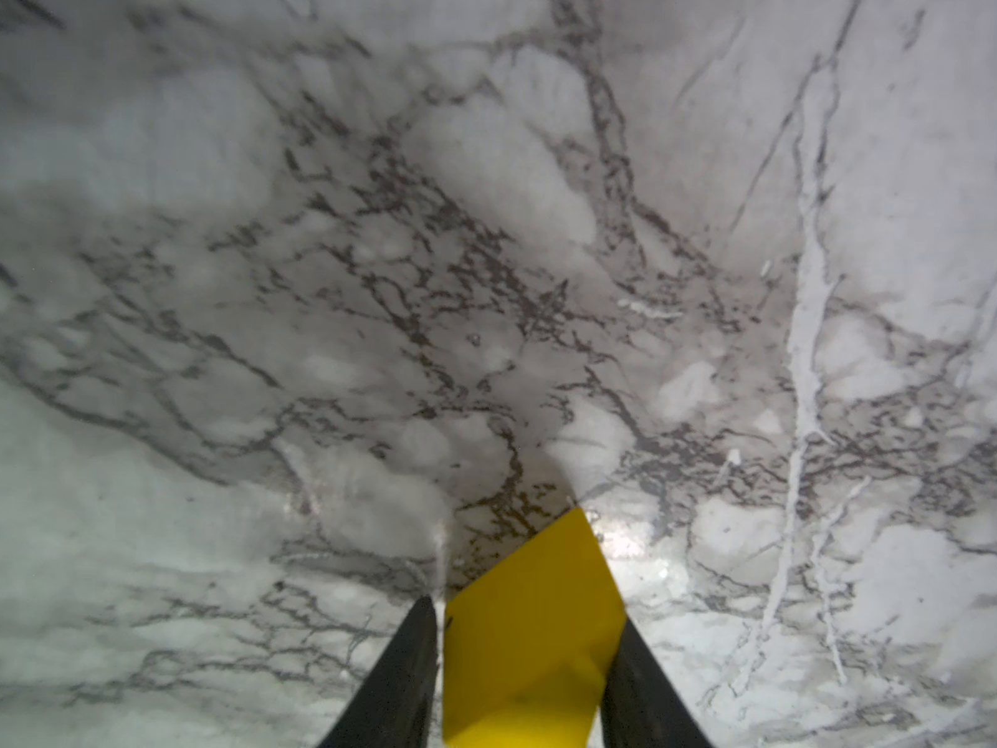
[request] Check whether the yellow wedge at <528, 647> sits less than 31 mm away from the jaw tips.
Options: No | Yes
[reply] Yes
